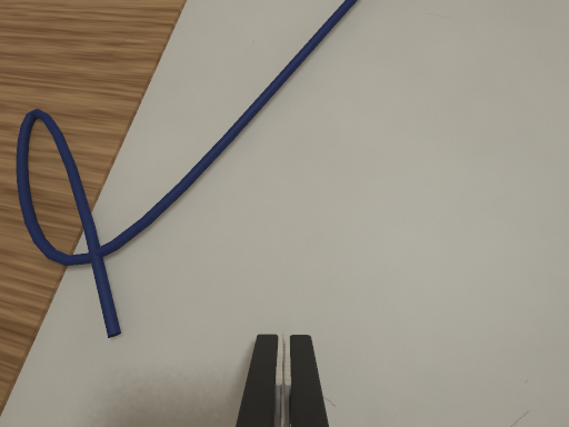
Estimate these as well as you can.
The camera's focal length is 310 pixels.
Query: Is the separation between the point at (93, 209) and the camera under 10 inches? Write 1 for yes and 0 for no.
Result: 1
Query: Say the depth of the point at (377, 13).
Result: I'd estimate 7.0 inches.
Query: Tell me the distance between the camera and the point at (35, 385).
Result: Maybe 5.3 inches.
Query: How much distance separates the camera from the point at (137, 88)?
Result: 7.2 inches or so.
Query: Which is further into the scene, the point at (553, 171) or the point at (17, 210)?
Result: The point at (17, 210).
Query: How much is the distance from the point at (35, 385) to the point at (377, 13)?
Result: Somewhere around 9.9 inches.
Query: distance camera the point at (50, 85)
Result: I'd say 7.6 inches.
